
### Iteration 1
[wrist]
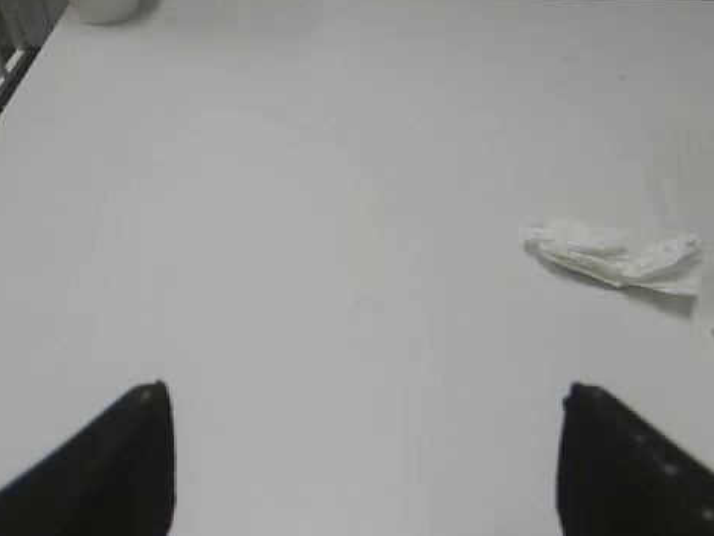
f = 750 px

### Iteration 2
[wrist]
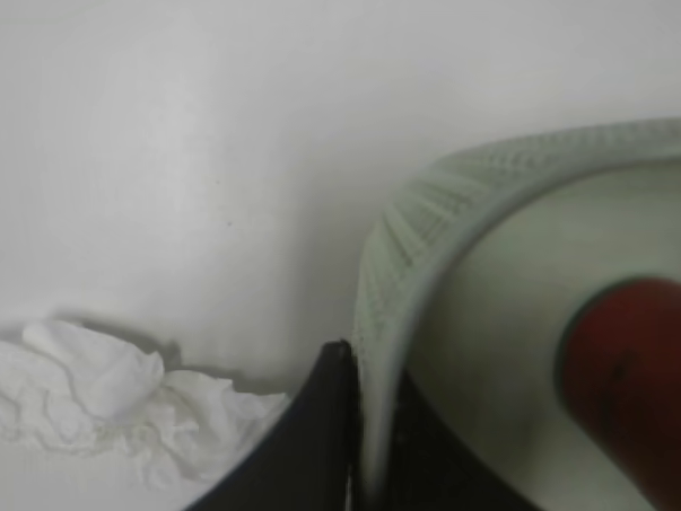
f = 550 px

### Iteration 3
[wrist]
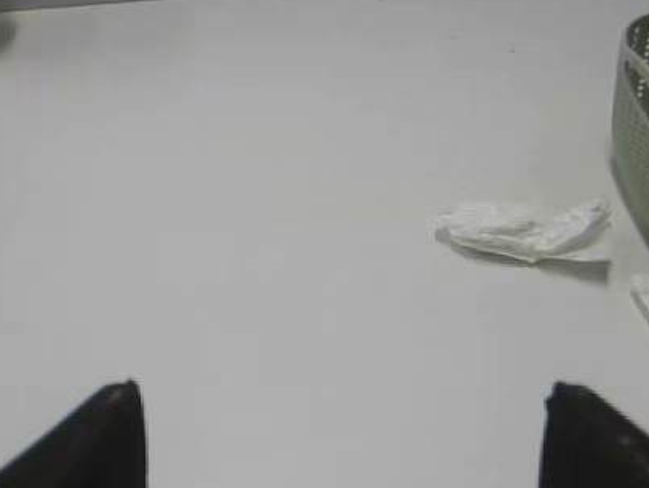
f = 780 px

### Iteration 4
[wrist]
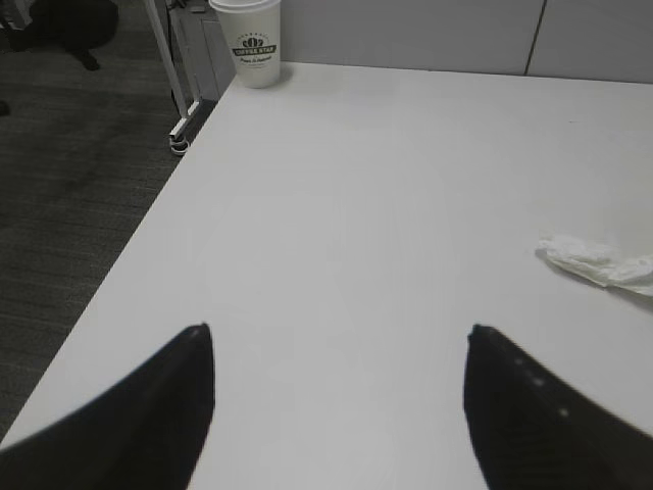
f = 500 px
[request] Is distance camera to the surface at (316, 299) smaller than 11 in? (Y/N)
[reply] N
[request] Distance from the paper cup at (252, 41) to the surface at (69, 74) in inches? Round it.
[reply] ~72 in
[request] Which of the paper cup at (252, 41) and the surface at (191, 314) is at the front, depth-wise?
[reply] the surface at (191, 314)
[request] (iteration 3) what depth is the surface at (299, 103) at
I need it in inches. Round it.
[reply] ~23 in
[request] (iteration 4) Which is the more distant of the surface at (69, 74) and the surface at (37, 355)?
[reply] the surface at (69, 74)
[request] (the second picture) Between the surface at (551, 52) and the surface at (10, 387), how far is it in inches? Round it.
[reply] ~8 in
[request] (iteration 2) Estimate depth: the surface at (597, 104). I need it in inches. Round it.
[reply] ~7 in
